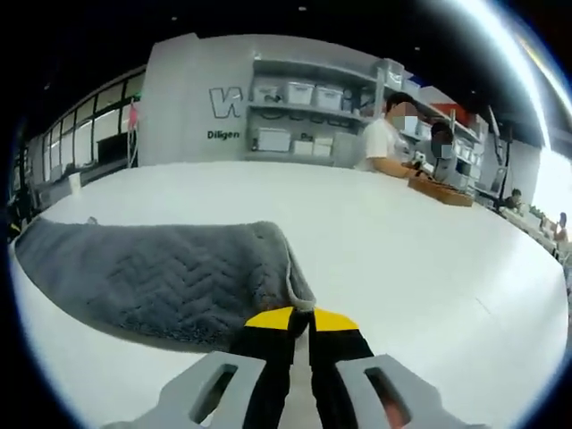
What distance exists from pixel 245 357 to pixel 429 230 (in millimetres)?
400

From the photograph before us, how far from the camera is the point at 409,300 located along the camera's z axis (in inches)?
6.01

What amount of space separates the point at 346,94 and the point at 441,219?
264.7cm

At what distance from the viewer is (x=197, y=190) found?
40.9 cm

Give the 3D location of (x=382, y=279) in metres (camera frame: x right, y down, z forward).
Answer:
(0.093, 0.061, 0.184)

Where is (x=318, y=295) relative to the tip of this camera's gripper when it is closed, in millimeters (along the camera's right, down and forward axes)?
(8, 9, 32)

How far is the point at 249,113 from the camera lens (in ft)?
7.135

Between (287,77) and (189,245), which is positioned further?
(287,77)

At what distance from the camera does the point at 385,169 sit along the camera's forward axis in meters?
1.069

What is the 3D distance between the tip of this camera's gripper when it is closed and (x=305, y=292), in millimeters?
10

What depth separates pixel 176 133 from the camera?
202.9 cm

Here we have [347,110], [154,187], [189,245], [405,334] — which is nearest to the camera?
[405,334]

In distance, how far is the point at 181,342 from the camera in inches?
3.76

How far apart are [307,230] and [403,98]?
1344 mm

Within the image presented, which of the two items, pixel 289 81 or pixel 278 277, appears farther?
pixel 289 81

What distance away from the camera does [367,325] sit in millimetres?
129

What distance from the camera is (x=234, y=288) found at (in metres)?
0.140

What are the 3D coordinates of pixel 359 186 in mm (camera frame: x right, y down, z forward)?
(213, -123, 605)

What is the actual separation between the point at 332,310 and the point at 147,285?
0.164 meters

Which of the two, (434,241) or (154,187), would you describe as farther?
(154,187)

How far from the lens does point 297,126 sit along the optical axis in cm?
237.7

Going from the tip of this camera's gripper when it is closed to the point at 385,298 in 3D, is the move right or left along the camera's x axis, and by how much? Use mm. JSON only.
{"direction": "right", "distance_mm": 75}

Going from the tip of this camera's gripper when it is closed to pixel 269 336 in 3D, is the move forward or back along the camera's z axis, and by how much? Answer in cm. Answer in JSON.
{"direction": "back", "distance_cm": 5.0}

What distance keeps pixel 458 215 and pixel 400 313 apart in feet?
1.875

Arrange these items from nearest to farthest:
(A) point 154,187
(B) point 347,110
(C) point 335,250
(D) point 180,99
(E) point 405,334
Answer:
(E) point 405,334
(C) point 335,250
(A) point 154,187
(D) point 180,99
(B) point 347,110

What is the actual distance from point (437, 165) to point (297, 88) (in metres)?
1.547

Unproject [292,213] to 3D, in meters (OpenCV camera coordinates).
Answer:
(-0.006, -0.017, 0.332)
